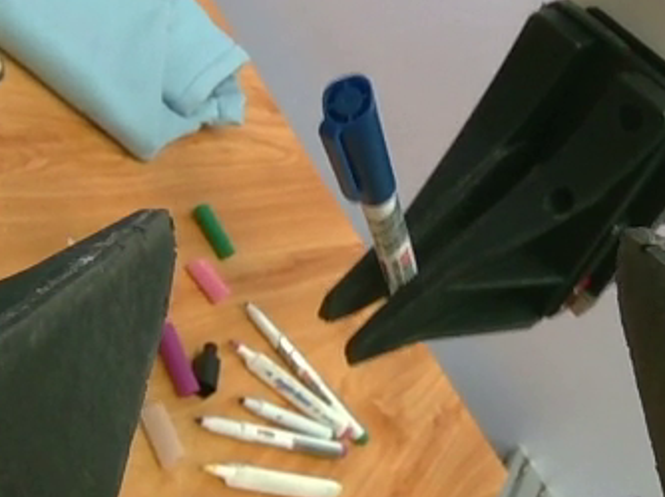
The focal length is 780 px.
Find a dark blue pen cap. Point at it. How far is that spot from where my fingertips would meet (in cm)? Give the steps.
Where the fingertips would meet: pixel (392, 241), depth ≈ 14.9 cm
Dark blue pen cap: pixel (351, 132), depth ≈ 16.7 cm
Ahead = object depth − fingertip depth = 16.7 − 14.9 = 1.8 cm
Right of the fingertips ≈ -0.9 cm
Down from the fingertips ≈ -2.1 cm
Total distance = √(ahead² + right² + down²) = √(1.8² + (-0.9)² + (-2.1)²) = 2.9 cm
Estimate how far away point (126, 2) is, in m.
0.582
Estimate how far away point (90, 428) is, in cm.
11.1
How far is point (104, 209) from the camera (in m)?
0.471
